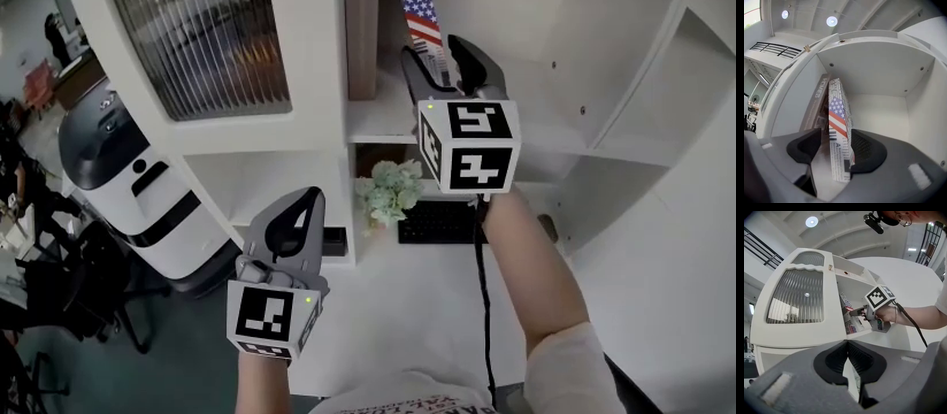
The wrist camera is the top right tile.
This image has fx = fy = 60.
Input: For this image, determine the depth of the brown book at pixel column 818, row 101. Tell me briefly.
Output: I'd estimate 14.8 cm.
Input: What depth would a depth sensor at the camera report for the point at column 838, row 118? Tell me briefly.
Output: It's 11.9 cm away.
Input: What's the z-distance of the point at column 884, row 93 from the camera? Tell me briefly.
Output: I'd say 27.8 cm.
Input: Give me the direct distance from the point at column 860, row 66 to the brown book at pixel column 818, row 101. Tell me briefly.
Output: 17.1 cm or so.
Input: How far does the point at column 832, row 110 sit from the point at column 804, row 134? Tell me briefly.
Output: Close to 7.9 cm.
Input: Can you tell me whether the point at column 859, row 107 or the point at column 832, row 110 is closer to the camera? Tell me briefly.
Output: The nearer one is the point at column 832, row 110.
Input: What's the extra depth of the point at column 804, row 134 beyond the point at column 791, row 145? Tell me briefly.
Output: Just about 2.4 cm.
Input: Tell me how far into the scene the point at column 860, row 66 sits, measured from the camera. Tell me briefly.
Output: Roughly 18.2 cm from the viewpoint.
